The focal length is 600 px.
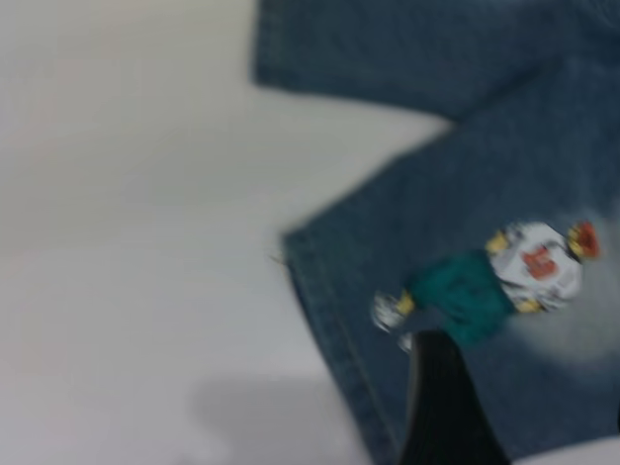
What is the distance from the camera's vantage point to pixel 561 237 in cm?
41.0

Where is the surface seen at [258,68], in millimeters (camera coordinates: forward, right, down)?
(451, -38, -121)

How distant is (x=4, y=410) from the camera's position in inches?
14.93

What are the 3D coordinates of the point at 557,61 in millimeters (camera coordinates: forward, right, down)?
(438, 177, -122)

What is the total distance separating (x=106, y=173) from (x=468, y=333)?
0.879 feet

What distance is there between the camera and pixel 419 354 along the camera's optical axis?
116 millimetres

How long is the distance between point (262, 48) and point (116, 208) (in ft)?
0.521

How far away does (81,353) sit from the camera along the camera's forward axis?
390 millimetres

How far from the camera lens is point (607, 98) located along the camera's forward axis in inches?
16.71

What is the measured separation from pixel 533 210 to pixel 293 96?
0.618ft

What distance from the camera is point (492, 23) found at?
46.3cm

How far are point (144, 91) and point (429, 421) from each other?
0.402 m

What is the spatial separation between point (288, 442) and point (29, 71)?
31.9cm

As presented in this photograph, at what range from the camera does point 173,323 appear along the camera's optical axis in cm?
39.8

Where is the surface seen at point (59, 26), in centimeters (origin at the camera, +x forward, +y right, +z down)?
(45.8, -18.5, -15.3)

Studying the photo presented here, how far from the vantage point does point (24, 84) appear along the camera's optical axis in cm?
44.3

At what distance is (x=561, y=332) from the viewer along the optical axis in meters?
0.393

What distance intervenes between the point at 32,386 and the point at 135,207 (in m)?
0.131
